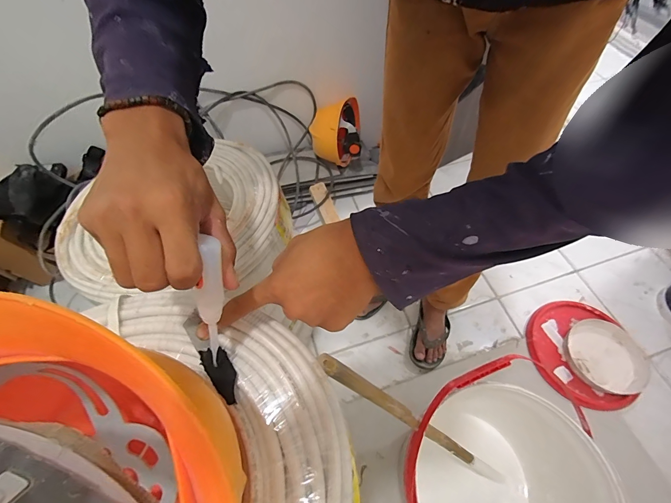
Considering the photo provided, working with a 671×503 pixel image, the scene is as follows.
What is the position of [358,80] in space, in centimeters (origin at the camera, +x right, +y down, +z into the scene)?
(8.6, -62.4, 116.0)

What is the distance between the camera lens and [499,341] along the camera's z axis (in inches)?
38.81

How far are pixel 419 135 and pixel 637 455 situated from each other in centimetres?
100.6

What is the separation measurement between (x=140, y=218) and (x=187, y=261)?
0.037m

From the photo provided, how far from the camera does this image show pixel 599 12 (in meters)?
0.395

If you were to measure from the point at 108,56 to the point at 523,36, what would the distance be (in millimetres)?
504

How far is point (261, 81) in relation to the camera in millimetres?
1021

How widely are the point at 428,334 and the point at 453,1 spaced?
0.782 meters

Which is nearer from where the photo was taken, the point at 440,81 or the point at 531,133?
the point at 531,133

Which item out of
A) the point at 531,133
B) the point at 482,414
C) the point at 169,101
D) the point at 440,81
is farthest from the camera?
the point at 482,414

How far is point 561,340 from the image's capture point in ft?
3.101

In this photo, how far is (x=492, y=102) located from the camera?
19.67 inches

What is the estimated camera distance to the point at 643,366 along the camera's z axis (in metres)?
0.903

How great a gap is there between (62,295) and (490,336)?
56.81 inches

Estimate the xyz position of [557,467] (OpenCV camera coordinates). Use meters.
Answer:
(0.424, 0.414, 0.598)

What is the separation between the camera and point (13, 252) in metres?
1.018

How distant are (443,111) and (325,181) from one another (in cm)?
66.3

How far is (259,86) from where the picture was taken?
1.040 m

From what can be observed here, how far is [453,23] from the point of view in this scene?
46.9 cm

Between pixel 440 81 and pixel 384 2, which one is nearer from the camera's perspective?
pixel 440 81

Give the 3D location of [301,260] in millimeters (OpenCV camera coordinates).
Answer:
(-27, 7, 264)

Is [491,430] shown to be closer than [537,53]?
No

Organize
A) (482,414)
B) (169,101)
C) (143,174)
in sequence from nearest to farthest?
(143,174) < (169,101) < (482,414)
